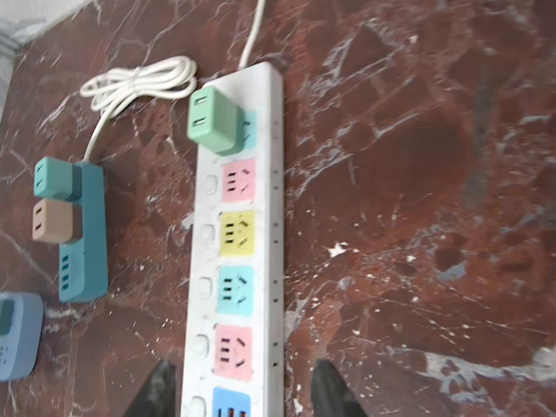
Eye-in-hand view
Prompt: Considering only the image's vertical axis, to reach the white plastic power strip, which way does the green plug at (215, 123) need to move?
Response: down

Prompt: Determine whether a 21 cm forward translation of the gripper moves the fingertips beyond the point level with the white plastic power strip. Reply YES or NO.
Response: YES

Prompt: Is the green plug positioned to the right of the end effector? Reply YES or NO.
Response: NO

